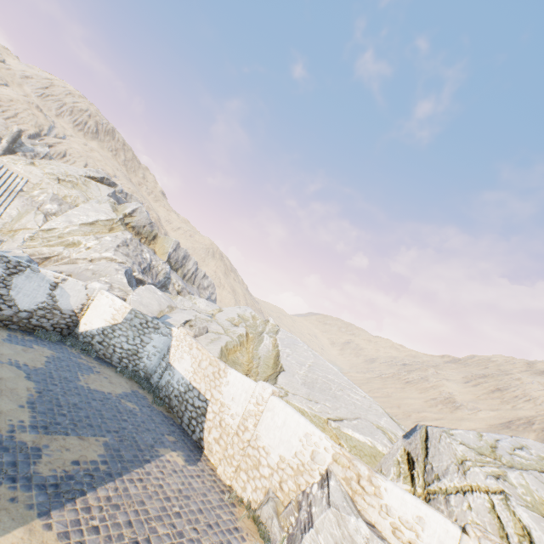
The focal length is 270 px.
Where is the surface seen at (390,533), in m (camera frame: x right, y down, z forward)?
(2.68, 5.90, 6.14)

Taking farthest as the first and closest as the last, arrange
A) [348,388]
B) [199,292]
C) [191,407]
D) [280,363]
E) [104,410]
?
[199,292]
[280,363]
[348,388]
[191,407]
[104,410]

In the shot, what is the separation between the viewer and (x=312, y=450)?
26.0 ft

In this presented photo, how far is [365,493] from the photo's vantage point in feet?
22.1

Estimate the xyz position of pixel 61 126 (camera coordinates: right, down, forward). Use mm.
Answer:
(-59748, -41401, 77250)

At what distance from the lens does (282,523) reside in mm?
7270

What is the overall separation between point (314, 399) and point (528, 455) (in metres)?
7.27

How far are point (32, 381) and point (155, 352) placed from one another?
5.46 m

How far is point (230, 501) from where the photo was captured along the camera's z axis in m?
8.02

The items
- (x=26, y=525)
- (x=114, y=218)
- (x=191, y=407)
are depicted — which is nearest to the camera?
(x=26, y=525)

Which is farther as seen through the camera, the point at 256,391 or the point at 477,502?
the point at 256,391

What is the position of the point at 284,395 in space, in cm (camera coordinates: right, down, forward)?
(54, 547, 1202)

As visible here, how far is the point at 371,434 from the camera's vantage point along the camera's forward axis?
10.4 meters

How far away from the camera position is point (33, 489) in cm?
554

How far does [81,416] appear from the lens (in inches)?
339

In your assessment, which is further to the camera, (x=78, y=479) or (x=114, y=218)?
(x=114, y=218)

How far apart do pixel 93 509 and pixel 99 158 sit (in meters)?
94.8

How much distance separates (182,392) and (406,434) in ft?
29.9

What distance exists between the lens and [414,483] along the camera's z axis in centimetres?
787

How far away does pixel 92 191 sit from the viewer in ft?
126

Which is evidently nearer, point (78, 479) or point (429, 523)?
point (429, 523)

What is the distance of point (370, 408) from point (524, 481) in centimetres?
571

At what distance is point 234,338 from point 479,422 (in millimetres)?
53755
